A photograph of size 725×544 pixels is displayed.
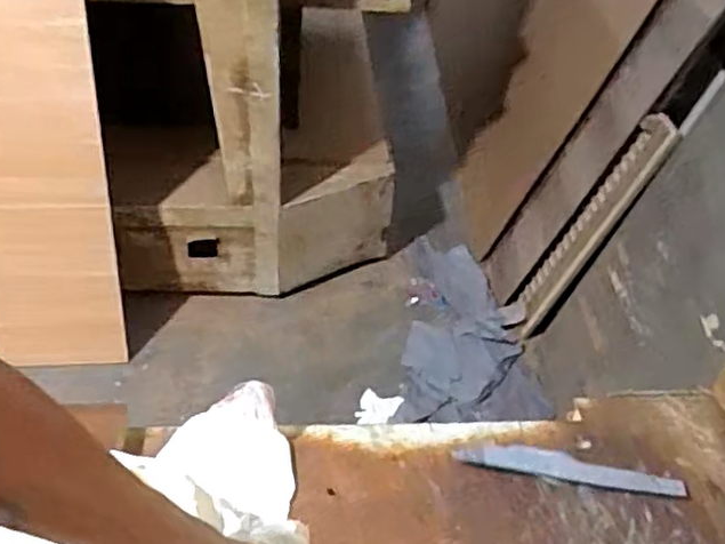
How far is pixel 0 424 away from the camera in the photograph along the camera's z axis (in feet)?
1.15

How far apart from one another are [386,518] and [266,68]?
1.20 meters

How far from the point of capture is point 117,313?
1.73m

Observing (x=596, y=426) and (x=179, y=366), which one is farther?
(x=179, y=366)

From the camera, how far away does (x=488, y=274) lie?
2.24 metres

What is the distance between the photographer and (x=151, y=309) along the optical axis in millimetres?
2027

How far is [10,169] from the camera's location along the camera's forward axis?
159.8cm

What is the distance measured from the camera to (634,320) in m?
1.49

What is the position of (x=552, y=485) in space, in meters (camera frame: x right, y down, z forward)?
(0.173, 0.194, 0.680)

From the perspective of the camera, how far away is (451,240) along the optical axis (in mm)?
2333

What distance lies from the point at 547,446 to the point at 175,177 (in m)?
1.69

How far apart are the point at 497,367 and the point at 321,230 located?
58.2 cm

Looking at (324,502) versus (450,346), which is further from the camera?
(450,346)

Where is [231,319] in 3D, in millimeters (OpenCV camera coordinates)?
(-354, 128, 1988)

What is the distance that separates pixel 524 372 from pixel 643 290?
0.45 meters

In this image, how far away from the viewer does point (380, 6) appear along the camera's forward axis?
1810 mm

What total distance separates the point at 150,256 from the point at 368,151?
640 mm

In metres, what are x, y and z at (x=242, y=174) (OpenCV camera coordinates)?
(-0.293, -0.239, 1.805)

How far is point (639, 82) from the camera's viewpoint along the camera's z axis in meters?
1.88

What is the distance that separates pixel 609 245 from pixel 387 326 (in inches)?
22.58

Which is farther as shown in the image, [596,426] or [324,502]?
[596,426]

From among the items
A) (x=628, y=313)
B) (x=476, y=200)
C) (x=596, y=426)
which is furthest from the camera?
(x=476, y=200)

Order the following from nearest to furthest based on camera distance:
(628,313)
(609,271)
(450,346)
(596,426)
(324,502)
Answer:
(324,502) < (596,426) < (628,313) < (609,271) < (450,346)
